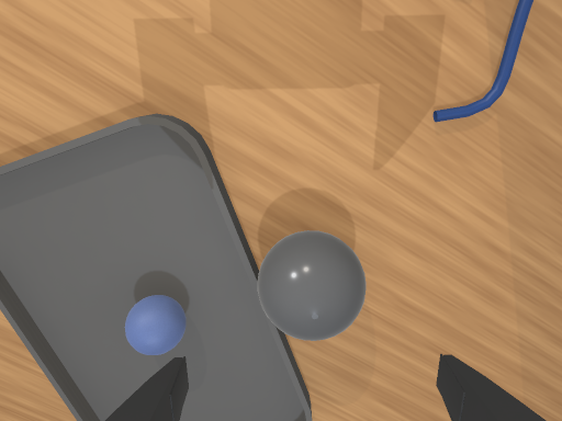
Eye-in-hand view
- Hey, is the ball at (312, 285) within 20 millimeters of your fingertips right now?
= no
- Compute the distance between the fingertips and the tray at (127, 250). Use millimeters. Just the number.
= 169
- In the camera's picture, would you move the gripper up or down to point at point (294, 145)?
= up
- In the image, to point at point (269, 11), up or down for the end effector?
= up
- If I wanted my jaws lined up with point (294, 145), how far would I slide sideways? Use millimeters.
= 4 left
